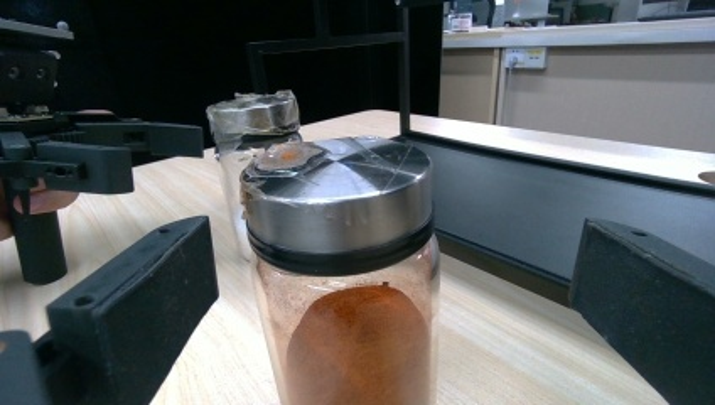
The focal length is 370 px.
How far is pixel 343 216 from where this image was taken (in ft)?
0.271

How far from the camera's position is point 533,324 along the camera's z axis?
0.187m

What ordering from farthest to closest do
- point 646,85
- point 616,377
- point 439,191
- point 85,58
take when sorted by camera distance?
point 646,85 → point 85,58 → point 439,191 → point 616,377

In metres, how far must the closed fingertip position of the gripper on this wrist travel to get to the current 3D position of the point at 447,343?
0.098

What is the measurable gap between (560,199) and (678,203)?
0.288 feet

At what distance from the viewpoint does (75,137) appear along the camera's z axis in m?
0.289

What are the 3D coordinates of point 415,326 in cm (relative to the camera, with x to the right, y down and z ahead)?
(1.7, 3.4, 10.2)

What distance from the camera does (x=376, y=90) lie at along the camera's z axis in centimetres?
156.8

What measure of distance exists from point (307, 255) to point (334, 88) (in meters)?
1.551

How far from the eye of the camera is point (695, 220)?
10.70 inches

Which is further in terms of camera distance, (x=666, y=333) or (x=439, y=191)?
(x=439, y=191)

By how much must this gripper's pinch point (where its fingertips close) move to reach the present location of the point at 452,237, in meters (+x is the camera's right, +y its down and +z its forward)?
(0.062, 0.016, 0.155)

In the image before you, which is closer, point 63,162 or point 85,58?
point 63,162

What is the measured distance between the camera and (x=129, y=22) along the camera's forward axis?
1144 mm

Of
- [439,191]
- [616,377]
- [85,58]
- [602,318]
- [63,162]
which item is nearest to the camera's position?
[602,318]

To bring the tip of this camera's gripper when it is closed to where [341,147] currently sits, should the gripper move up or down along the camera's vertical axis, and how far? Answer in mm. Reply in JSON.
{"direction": "up", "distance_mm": 25}

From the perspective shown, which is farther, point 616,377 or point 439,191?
point 439,191

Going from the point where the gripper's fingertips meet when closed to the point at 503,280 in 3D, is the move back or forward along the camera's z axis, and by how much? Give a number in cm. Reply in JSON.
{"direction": "forward", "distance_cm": 11.2}

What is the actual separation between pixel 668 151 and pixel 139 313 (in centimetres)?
54.5

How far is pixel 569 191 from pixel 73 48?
134.9 cm

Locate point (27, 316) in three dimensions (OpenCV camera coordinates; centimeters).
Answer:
(-20.9, 7.2, 23.2)

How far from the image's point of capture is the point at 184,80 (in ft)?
4.286

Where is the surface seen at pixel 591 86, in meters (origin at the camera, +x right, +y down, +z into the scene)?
(0.934, -0.466, 1.444)

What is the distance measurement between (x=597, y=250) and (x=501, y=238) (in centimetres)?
19.3

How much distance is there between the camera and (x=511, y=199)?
1.069 feet

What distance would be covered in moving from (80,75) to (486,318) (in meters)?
1.362

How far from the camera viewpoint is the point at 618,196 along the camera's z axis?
1.038ft
